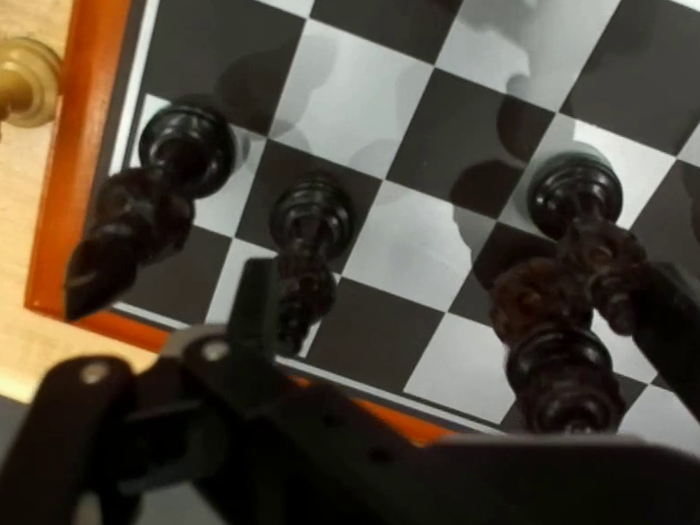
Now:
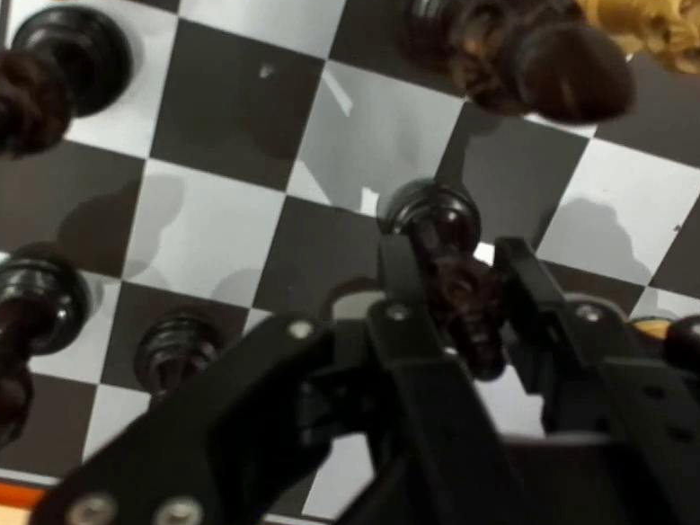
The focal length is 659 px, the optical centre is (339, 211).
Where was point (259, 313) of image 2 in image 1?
[391, 185]
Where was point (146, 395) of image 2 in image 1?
[275, 252]
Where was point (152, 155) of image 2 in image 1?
[312, 15]
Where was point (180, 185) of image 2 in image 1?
[334, 48]
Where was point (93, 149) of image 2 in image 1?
[258, 4]
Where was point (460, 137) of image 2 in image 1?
[619, 21]
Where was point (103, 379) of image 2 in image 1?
[238, 234]
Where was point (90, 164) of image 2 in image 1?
[253, 19]
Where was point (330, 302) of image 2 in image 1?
[461, 183]
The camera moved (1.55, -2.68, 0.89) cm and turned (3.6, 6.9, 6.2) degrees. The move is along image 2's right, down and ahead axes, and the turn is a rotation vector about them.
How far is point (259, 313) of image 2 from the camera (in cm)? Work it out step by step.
Same point in image 1: (391, 185)
Lens distortion: small
Corrected for the turn = (391, 185) rotated by (-3.6, -6.9, -6.2) degrees = (311, 225)
Disparity in y = 225 − 313 = -88 px
Pixels from centre = 225 − 211 = 14 px
Depth = (focal length × move down − pixels from centre × move ahead) ÷ disparity = (659 × (-2.68) − 14 × 0.89) ÷ (-88) = (-1766.12 − 12.46) ÷ (-88) = -1778.58 ÷ (-88) = 20.2 cm
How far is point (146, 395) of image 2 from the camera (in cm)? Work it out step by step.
Same point in image 1: (275, 252)
Lens distortion: small
Corrected for the turn = (275, 252) rotated by (-3.6, -6.9, -6.2) degrees = (200, 306)
Disparity in y = 306 − 395 = -89 px
Pixels from centre = 306 − 211 = 95 px
Depth = (focal length × move down − pixels from centre × move ahead) ÷ disparity = (659 × (-2.68) − 95 × 0.89) ÷ (-89) = (-1766.12 − 84.55) ÷ (-89) = -1850.67 ÷ (-89) = 20.8 cm
